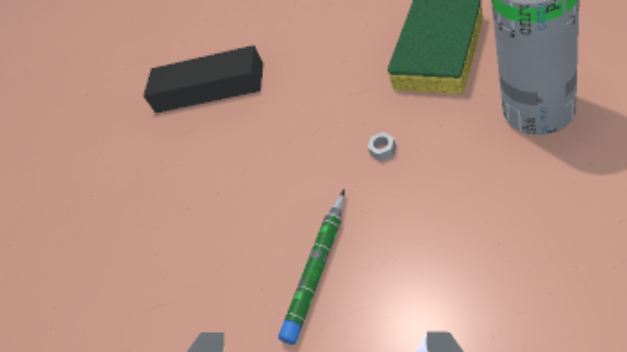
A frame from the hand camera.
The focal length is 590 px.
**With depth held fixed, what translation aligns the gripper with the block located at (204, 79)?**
left: 0.114 metres and up: 0.023 metres

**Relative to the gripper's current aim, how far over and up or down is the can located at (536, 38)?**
right: 0.132 metres and up: 0.067 metres

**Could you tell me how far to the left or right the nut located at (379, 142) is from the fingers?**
right: 0.043 metres

